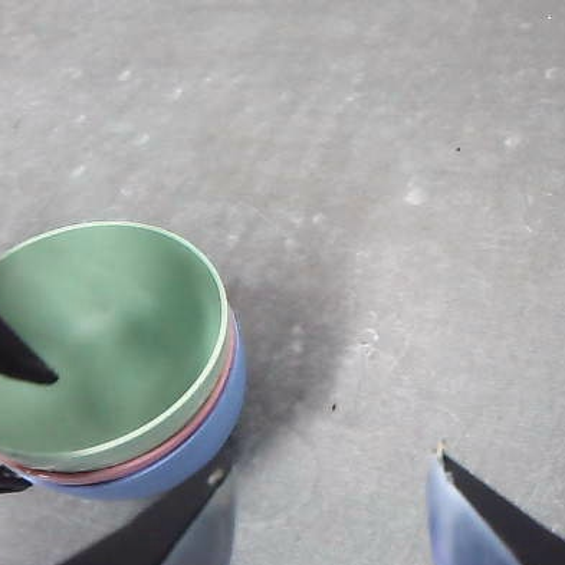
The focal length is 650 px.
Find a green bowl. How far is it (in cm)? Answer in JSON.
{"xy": [118, 302], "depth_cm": 40.9}
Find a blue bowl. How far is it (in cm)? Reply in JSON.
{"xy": [167, 473], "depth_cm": 34.3}
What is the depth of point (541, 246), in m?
0.438
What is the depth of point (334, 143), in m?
0.542
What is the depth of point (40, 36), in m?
0.750
